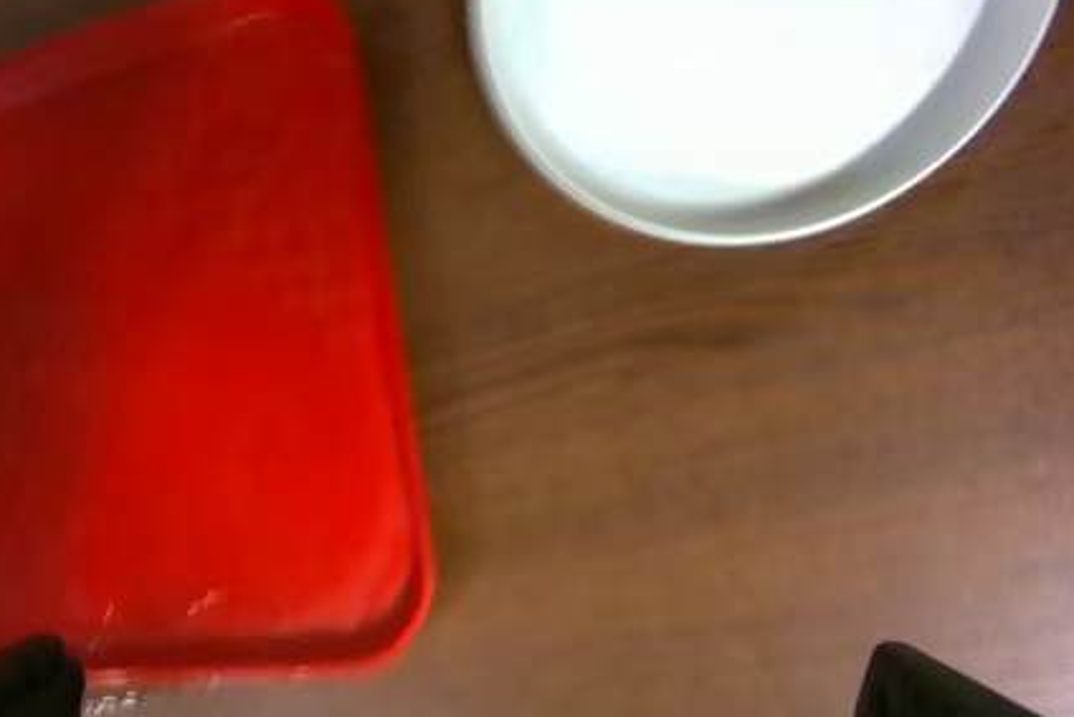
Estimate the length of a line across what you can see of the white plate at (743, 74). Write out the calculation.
True size: about 17.5 cm
Opposite edges: (485, 86), (1014, 86)
Size in the image = 1014 - 485 = 529 px
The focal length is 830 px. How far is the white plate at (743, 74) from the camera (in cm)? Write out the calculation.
Depth = focal length * true size / size in the image = 830 * 17.5 / 529 = 27.5 cm
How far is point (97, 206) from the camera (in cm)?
39.8
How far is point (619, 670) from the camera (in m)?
0.327
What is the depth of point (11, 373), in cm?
42.1
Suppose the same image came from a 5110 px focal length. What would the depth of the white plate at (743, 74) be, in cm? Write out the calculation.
Depth = focal length * true size / size in the image = 5110 * 17.5 / 529 = 169.0 cm
